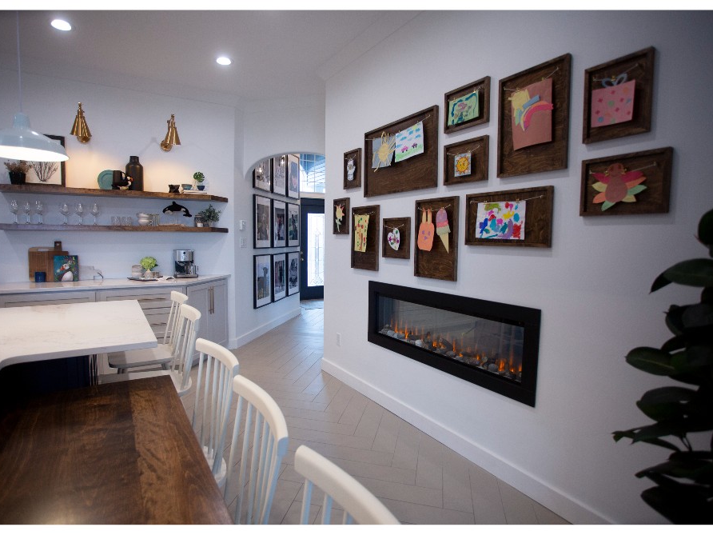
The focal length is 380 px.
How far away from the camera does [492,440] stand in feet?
7.27

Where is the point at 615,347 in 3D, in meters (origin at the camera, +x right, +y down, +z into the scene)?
(1.12, 0.34, 1.67)

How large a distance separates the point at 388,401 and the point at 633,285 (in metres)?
1.90

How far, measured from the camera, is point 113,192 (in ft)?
12.5

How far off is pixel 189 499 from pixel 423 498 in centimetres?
142

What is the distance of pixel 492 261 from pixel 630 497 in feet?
4.00

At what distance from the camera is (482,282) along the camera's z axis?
2.27m

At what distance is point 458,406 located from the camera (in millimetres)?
2437

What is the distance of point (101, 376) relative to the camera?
2124 millimetres

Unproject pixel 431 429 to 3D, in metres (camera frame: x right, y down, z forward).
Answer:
(0.50, 1.09, 2.60)

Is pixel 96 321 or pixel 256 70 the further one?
pixel 256 70

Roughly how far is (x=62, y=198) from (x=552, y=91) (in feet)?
14.4

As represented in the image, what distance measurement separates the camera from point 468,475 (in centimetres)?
217

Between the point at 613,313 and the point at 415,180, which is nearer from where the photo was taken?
the point at 613,313

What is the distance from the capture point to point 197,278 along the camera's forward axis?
404 centimetres

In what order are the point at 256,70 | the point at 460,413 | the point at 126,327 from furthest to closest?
1. the point at 256,70
2. the point at 460,413
3. the point at 126,327

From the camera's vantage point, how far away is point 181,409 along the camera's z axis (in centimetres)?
141

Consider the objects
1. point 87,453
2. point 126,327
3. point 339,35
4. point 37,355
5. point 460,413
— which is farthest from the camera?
point 339,35

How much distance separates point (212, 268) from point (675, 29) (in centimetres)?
432

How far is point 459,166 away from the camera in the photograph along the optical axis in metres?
2.37

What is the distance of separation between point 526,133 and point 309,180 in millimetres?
6160

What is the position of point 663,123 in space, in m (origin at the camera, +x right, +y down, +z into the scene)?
(1.22, -0.57, 1.54)
